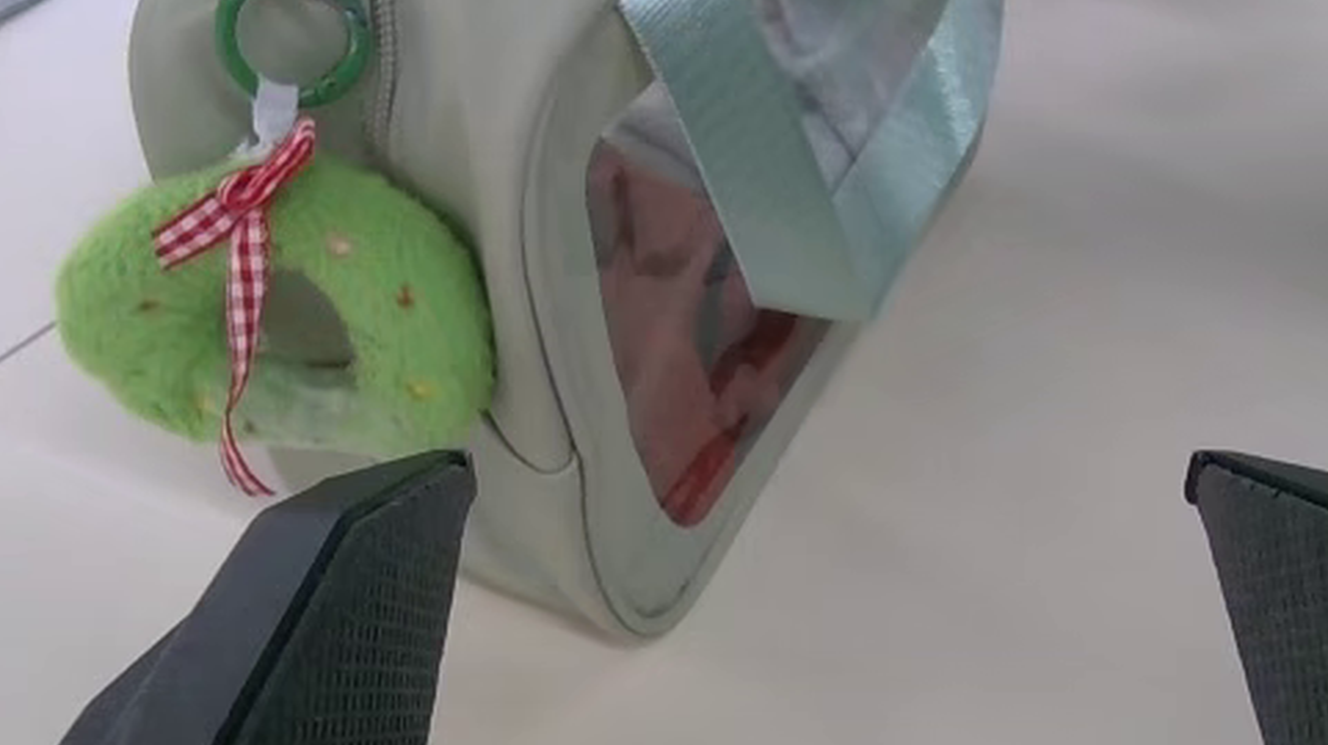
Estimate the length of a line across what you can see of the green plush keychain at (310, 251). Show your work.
Actual size ≈ 5.5 cm
Edges: (200, 172), (492, 381)
Size in pixels = √((492 - 200)² + (381 - 172)²) = 359 px
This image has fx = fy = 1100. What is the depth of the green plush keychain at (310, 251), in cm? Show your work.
Depth = focal length · actual size / size in pixels = 1100 · 5.5 / 359 = 16.9 cm
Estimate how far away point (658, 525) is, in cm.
24.1
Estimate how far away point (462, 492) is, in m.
0.102
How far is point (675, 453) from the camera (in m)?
0.239
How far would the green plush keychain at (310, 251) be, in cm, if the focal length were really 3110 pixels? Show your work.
Depth = focal length · actual size / size in pixels = 3110 · 5.5 / 359 = 47.6 cm
